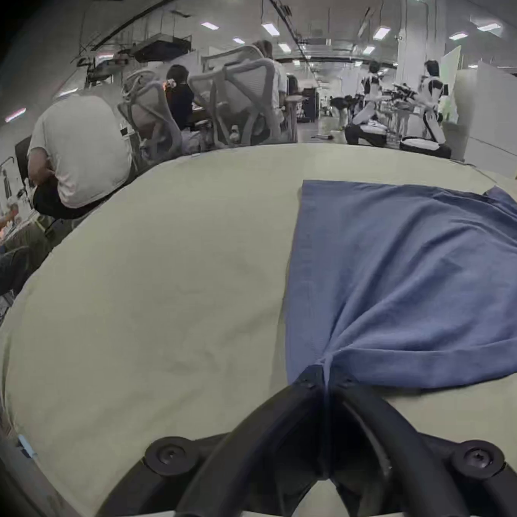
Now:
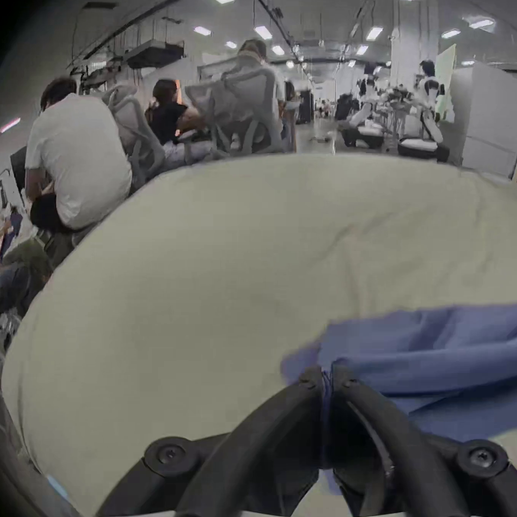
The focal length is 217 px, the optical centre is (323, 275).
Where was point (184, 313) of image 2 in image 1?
[160, 273]
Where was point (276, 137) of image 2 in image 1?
[276, 129]
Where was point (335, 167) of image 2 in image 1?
[329, 155]
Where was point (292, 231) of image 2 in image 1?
[275, 205]
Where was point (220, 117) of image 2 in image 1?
[221, 108]
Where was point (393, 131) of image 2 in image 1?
[397, 131]
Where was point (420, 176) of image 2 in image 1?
[414, 165]
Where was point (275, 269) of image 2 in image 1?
[252, 235]
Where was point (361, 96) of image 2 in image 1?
[365, 94]
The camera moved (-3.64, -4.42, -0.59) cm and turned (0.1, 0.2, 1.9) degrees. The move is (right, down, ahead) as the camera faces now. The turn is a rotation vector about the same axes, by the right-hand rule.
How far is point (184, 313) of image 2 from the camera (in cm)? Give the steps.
Match in image 1: (160, 273)
Lens distortion: too large to triangulate
Estimated depth: about 23.9 cm
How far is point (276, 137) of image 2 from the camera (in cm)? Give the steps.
Match in image 1: (276, 129)
Lens distortion: too large to triangulate
Estimated depth: about 114.0 cm
